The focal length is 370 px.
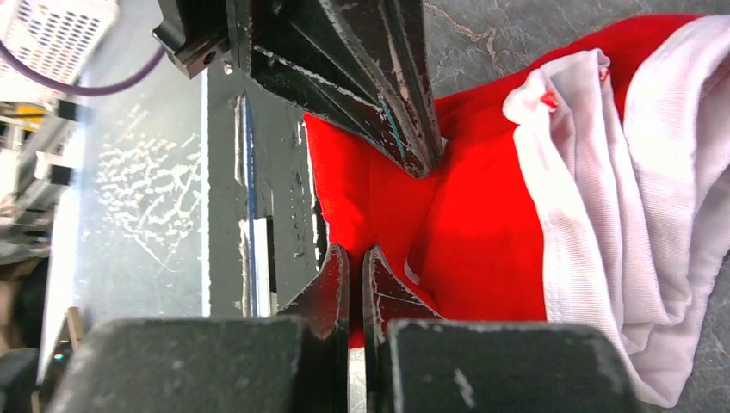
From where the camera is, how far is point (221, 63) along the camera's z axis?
1.013ft

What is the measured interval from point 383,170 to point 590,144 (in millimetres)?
74

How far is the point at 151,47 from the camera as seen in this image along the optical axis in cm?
41.8

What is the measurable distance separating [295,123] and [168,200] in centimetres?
17.2

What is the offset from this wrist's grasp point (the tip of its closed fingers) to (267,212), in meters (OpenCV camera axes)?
(-0.063, -0.014, 0.103)

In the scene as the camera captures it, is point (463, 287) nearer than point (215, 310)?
Yes

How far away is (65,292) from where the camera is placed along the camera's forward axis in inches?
19.93

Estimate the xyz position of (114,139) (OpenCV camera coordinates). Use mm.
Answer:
(-309, -84, 458)

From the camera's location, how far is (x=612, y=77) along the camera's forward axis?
110 millimetres

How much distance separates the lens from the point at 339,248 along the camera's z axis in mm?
131

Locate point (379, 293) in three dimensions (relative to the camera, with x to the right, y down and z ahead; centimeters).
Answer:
(0.4, 2.1, 9.1)

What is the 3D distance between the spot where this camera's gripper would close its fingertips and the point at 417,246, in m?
0.026

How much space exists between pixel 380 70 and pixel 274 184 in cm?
15.8

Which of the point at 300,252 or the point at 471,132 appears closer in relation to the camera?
the point at 471,132

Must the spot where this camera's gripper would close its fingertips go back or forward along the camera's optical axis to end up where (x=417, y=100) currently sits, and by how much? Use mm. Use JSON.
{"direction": "back", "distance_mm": 24}

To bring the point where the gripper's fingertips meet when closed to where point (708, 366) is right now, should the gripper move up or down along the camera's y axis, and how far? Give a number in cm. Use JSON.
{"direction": "down", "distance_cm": 3.1}

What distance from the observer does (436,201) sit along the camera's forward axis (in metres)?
0.152

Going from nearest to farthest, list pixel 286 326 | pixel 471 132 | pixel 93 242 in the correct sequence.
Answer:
pixel 286 326
pixel 471 132
pixel 93 242

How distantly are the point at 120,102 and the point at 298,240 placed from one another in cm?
38.3

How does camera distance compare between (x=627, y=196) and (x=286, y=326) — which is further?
(x=627, y=196)

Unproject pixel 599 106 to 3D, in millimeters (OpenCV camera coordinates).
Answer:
(68, -29, 107)

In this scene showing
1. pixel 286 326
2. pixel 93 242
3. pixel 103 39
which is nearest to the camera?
pixel 286 326

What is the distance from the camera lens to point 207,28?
126 millimetres

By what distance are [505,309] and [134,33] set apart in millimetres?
534

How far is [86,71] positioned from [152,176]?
0.354m

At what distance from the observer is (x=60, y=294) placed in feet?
1.710

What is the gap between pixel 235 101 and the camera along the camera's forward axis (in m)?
0.283
